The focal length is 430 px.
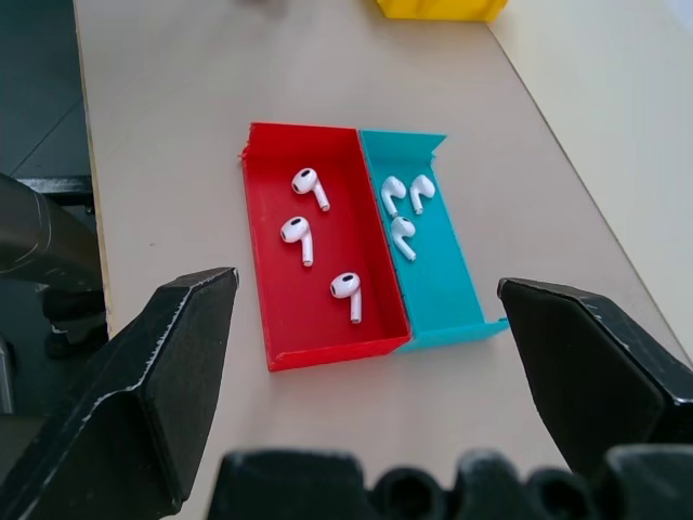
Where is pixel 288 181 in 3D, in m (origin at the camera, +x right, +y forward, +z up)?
(-0.035, 0.288, 0.052)

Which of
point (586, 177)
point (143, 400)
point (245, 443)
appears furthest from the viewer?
point (586, 177)

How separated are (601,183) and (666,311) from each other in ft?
0.410

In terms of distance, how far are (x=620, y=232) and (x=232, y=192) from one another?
326mm

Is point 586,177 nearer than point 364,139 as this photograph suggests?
No

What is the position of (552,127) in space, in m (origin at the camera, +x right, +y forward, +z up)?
(0.204, 0.410, 0.127)

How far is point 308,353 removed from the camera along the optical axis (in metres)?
0.209

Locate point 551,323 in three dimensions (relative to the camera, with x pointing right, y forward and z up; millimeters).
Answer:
(40, 82, -12)

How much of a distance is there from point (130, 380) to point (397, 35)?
0.423 metres

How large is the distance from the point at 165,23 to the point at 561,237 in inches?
13.85

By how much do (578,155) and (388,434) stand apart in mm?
325

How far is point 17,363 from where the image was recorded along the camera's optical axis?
78.2 centimetres

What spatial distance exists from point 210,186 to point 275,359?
0.118 meters

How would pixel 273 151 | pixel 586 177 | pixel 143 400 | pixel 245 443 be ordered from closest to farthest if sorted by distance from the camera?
1. pixel 143 400
2. pixel 245 443
3. pixel 273 151
4. pixel 586 177

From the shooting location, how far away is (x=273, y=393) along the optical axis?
22.5 centimetres

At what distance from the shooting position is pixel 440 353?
263 millimetres

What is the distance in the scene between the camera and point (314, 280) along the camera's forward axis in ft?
0.856

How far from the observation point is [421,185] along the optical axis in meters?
0.313

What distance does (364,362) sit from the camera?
247 millimetres

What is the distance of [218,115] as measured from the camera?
0.981 ft

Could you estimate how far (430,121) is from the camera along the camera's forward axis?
36.0cm

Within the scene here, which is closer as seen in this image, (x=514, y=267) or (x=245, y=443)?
(x=245, y=443)

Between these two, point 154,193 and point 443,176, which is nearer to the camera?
point 154,193
